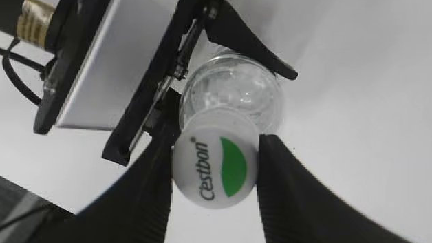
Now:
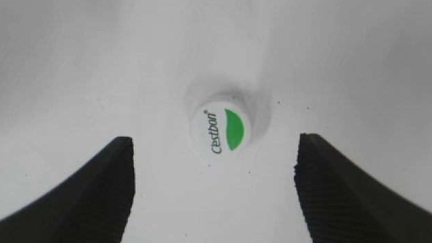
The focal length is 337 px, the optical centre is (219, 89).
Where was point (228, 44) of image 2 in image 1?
out of view
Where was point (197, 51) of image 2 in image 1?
out of view
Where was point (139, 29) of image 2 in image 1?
out of view
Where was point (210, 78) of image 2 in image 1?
out of view
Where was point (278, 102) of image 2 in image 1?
out of view
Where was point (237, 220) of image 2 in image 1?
out of view
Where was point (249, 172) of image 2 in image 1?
out of view
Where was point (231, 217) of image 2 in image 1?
out of view
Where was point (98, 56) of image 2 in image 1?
out of view
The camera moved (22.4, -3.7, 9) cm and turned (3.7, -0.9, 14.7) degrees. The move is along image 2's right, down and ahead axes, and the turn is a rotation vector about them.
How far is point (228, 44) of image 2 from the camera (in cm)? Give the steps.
Match in image 1: out of view, so can't triangulate
Depth by eye ~ 15.8 cm
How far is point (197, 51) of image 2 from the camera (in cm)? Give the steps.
Match in image 1: out of view, so can't triangulate
Depth by eye ~ 16.1 cm
